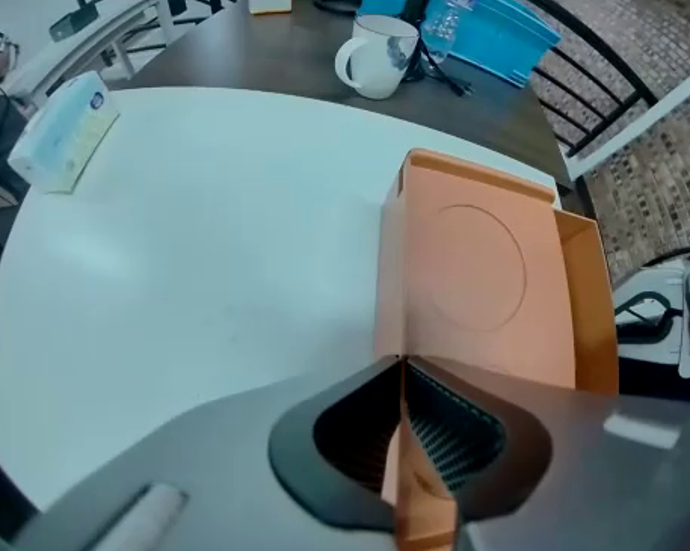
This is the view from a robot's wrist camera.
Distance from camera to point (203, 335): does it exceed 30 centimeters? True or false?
False.

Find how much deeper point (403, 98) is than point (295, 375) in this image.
Around 8.8 centimeters.

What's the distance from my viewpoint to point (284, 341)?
Around 17.9 centimeters.

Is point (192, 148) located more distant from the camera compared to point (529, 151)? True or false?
False.

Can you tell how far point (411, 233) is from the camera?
Around 13.1 centimeters.

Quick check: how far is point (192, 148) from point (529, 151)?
Around 47.0 centimeters.

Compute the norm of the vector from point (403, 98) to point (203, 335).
Around 36.7 centimeters.

